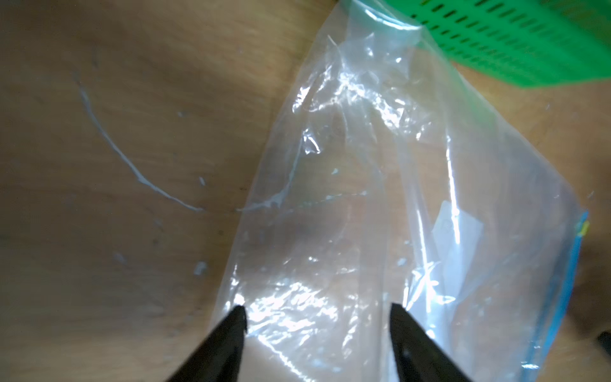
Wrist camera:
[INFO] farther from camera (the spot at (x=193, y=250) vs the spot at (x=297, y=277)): the spot at (x=297, y=277)
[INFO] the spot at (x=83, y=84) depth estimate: 8.8 cm
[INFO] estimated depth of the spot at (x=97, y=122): 9.0 cm
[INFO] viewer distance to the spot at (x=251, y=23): 10.7 cm
